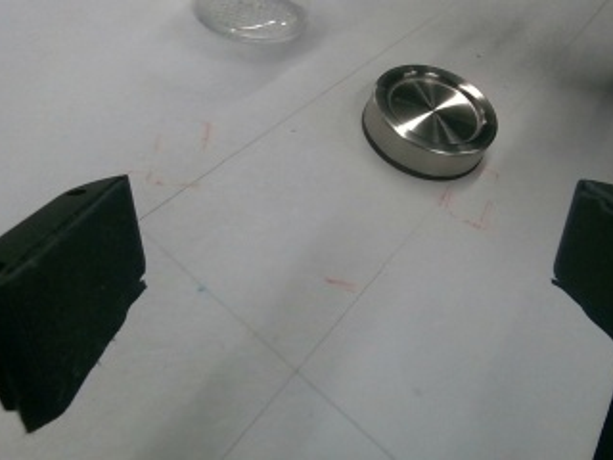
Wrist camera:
**Question:** Camera distance of the lid at x=431, y=119, in mm?
**Answer:** 217 millimeters

**Question:** Distance of the surface at x=244, y=413 from the lens, in mm?
**Answer:** 143 millimeters

**Question:** What is the true 3D distance from the lid at x=431, y=119 to the surface at x=219, y=69, in mm?
**Answer:** 123 millimeters

**Question:** Find the depth of the surface at x=520, y=27. (in mm)
**Answer:** 320 millimeters

**Question:** What's the 3D distance the surface at x=520, y=27 to the surface at x=251, y=135, in mm?
**Answer:** 250 millimeters

